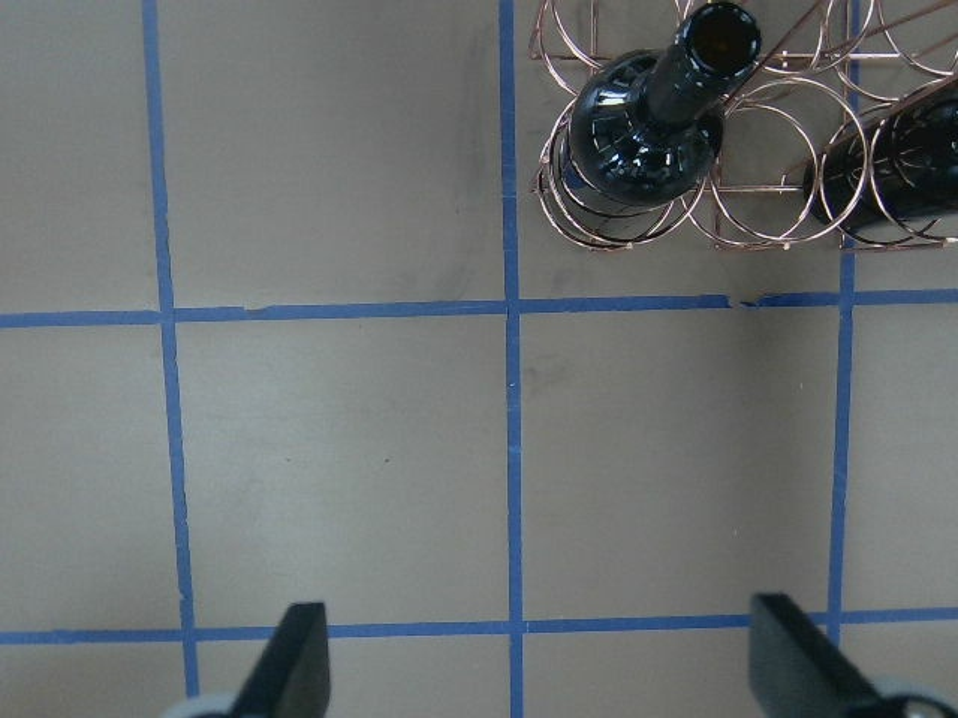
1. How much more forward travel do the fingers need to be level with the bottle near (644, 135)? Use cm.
14.9
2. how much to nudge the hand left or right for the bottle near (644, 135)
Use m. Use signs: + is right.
0.057
